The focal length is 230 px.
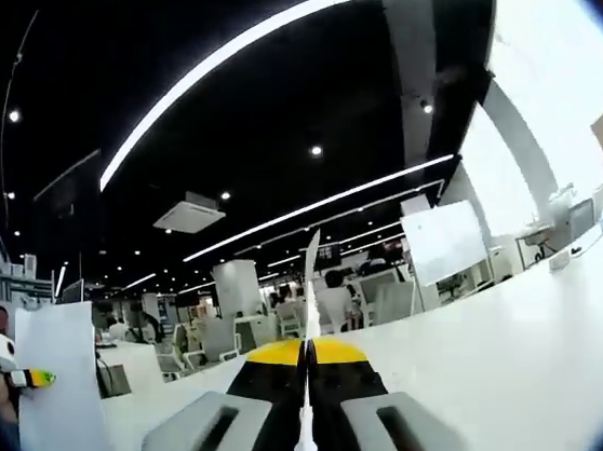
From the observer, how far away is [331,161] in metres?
3.521

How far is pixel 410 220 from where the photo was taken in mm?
1736

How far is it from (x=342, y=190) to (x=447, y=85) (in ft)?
9.243

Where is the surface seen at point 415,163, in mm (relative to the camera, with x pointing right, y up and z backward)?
(2157, 1210, -3844)

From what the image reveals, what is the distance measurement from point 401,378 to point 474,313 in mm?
392

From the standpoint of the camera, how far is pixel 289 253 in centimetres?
602.4

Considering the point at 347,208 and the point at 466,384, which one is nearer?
the point at 466,384

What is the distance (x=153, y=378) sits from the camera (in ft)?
4.687

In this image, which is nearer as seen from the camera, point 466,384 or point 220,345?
point 466,384

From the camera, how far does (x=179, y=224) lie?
3440mm

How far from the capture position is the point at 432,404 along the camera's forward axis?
0.219 metres

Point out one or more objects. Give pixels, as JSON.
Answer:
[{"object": "paper sheet", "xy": [310, 299]}]

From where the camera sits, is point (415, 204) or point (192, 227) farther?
point (415, 204)

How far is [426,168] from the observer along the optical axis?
14.354ft

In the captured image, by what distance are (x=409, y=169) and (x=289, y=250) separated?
364.4 centimetres

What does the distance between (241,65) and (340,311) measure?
105.43 inches

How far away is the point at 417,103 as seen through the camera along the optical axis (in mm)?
2391

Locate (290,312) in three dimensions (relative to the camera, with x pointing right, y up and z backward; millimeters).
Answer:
(-185, -1381, -3438)
